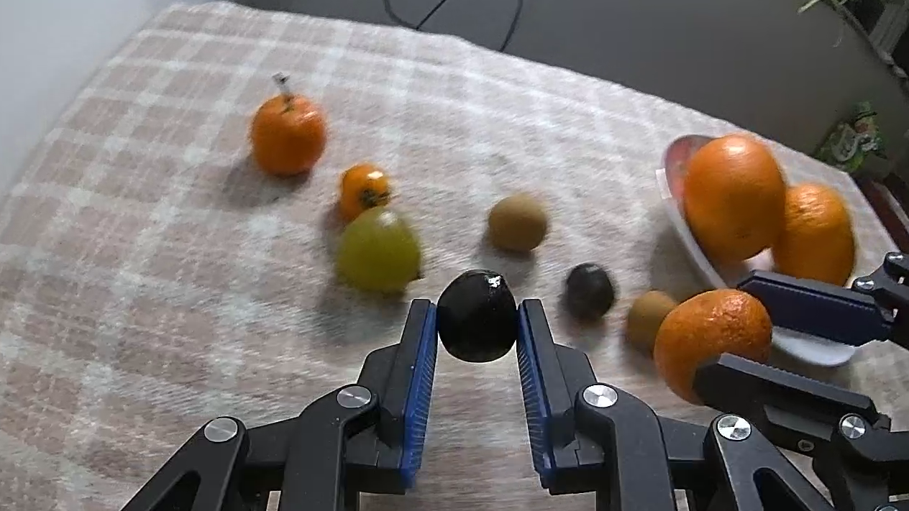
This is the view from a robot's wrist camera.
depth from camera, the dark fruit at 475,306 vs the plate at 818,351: closer
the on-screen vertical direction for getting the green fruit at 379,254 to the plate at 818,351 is down
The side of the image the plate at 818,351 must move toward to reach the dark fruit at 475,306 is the left.
